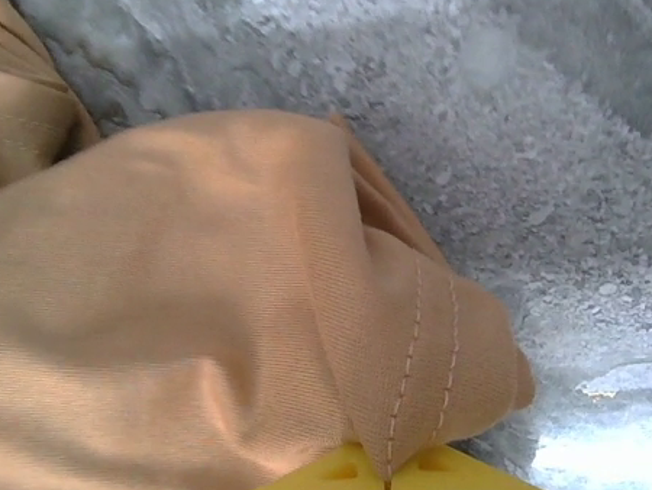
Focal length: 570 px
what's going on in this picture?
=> a tan piece of fabric with two rows of stitching lies bunched up on a mottled grey surface, with yellow gripper tips at the bottom edge.
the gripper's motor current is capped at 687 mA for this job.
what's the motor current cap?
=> 687 mA
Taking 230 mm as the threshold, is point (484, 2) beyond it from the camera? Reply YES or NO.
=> NO.
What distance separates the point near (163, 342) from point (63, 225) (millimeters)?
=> 33 mm.
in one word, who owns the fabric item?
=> unknown
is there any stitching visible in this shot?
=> yes, there is
